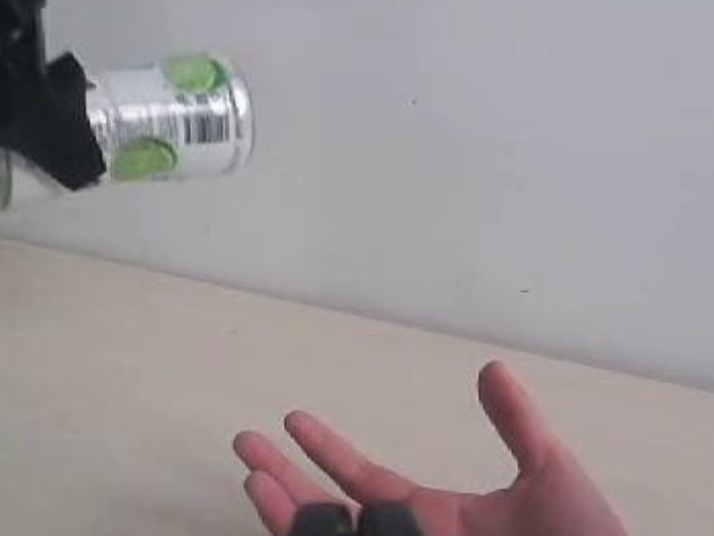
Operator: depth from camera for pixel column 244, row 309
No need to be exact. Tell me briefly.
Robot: 0.77 meters, roughly.
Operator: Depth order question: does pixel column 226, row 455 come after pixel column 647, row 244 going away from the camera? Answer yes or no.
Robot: no
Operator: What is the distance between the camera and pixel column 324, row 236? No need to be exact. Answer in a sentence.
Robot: Pixel column 324, row 236 sits about 0.77 meters away.
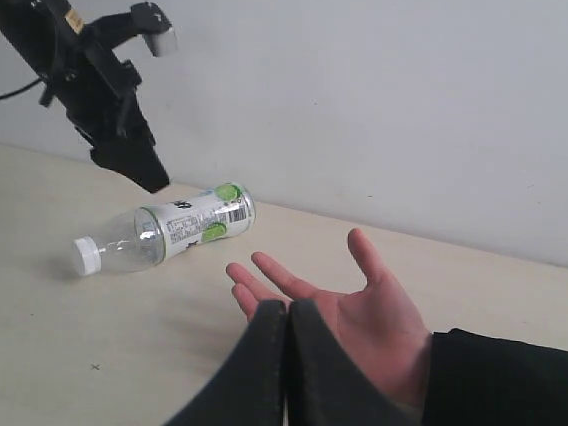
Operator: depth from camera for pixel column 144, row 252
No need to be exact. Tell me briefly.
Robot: 0.59 meters, roughly.
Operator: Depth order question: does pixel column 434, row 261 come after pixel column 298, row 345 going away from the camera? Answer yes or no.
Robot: yes
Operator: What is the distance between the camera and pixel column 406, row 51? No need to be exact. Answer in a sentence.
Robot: Pixel column 406, row 51 sits about 0.62 meters away.
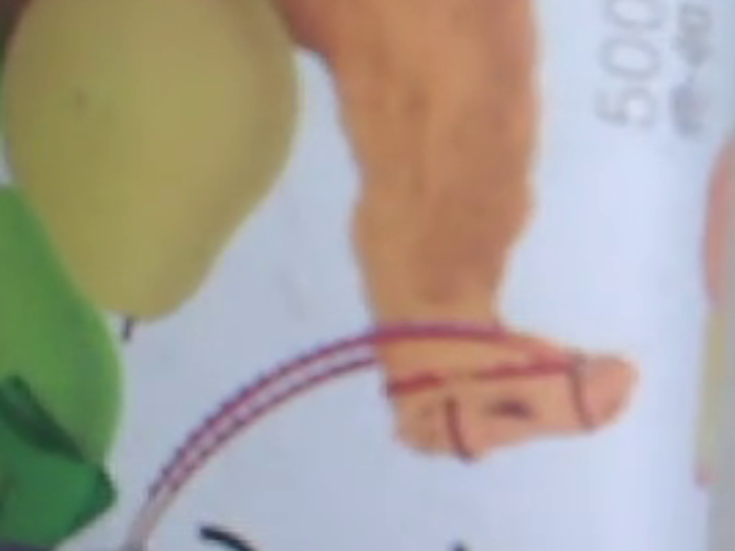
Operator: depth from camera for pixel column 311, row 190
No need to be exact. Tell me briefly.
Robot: 0.08 meters, roughly.
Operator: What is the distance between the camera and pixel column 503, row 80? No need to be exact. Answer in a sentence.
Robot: Pixel column 503, row 80 sits about 0.09 meters away.
